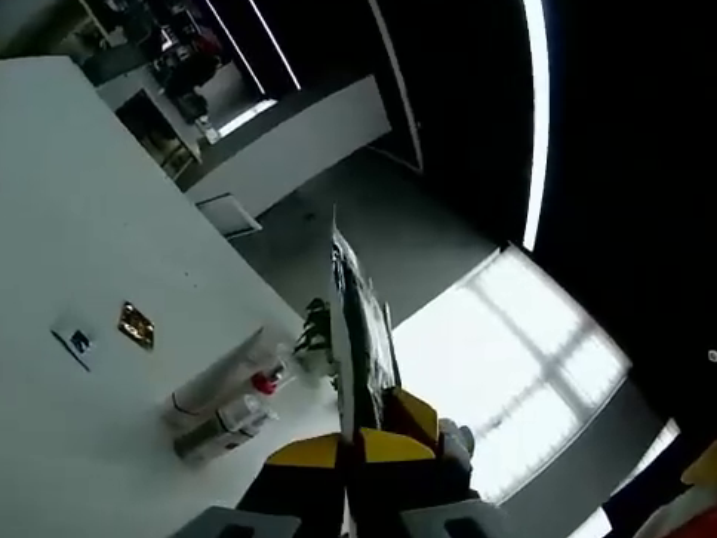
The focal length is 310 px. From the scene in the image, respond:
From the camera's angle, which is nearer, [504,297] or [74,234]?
[74,234]

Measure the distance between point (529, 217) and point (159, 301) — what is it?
247.4 cm

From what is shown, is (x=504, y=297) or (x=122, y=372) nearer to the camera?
(x=122, y=372)

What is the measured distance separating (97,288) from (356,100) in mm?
3125

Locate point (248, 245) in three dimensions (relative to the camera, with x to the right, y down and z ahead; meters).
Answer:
(-1.386, -0.311, 3.789)

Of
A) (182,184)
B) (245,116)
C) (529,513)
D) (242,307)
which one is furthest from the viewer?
(245,116)

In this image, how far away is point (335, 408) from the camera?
1.127 meters

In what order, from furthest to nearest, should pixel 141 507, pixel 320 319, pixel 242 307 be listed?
pixel 320 319 → pixel 242 307 → pixel 141 507

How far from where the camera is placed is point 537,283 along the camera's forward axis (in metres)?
2.629

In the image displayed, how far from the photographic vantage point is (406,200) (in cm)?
356.9

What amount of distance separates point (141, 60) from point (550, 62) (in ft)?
7.765

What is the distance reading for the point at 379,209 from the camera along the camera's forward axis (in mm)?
3578

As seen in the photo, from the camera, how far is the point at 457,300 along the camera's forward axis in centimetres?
278.1

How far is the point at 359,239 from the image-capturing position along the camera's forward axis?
3391 mm

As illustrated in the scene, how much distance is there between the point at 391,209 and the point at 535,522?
3.393m

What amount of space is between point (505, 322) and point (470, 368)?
0.529 meters

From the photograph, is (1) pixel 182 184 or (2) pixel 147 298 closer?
(2) pixel 147 298

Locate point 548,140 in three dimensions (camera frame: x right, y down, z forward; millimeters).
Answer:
(1194, -812, 1573)

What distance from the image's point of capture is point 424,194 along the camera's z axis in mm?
3568

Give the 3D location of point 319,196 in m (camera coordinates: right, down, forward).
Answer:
(-0.494, -0.935, 3.939)

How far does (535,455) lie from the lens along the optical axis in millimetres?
1821

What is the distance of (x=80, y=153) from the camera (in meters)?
0.416

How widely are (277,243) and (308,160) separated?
110.6cm
